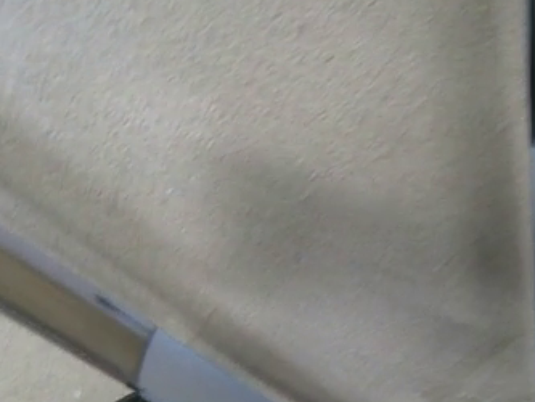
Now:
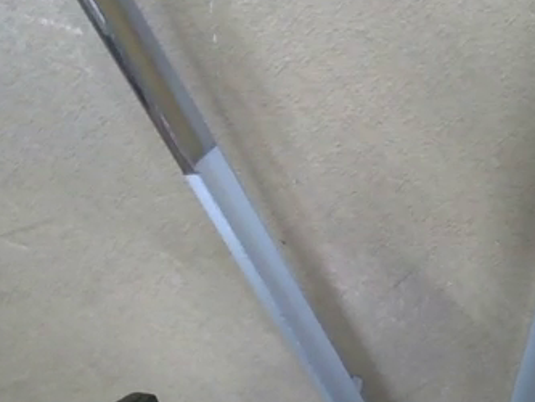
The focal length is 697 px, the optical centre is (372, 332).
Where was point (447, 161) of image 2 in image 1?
[76, 38]
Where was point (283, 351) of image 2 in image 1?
[31, 332]
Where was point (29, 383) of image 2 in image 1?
out of view
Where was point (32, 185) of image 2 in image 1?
out of view
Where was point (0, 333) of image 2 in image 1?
out of view
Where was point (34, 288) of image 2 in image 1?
out of view
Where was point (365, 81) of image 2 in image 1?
out of view
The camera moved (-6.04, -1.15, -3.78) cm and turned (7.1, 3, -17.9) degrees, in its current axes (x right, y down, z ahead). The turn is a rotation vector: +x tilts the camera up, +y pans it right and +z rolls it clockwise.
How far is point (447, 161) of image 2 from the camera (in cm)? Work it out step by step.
Match in image 1: (76, 38)
Lens distortion: small
Without the rotation = (76, 38) rotated by (-7.1, -3, 17.9) degrees = (138, 51)
Parallax in x = 138 - 447 = -309 px
Pixels from centre = 138 - 372 = -234 px
Depth = (focal length * move right - pixels from centre * move ahead) / parallax = (697 * (-6.04) - (-234) * (-3.78)) / (-309) = (-4209.88 - 884.52) / (-309) = -5094.4 / (-309) = 16.5 cm
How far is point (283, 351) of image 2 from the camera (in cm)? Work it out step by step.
Match in image 1: (31, 332)
Lens distortion: small
Without the rotation = (31, 332) rotated by (-7.1, -3, 17.9) degrees = (-11, 305)
Parallax in x = -11 - 283 = -294 px
Pixels from centre = -11 - 372 = -383 px
Depth = (focal length * move right - pixels from centre * move ahead) / parallax = (697 * (-6.04) - (-383) * (-3.78)) / (-294) = (-4209.88 - 1447.74) / (-294) = -5657.62 / (-294) = 19.2 cm
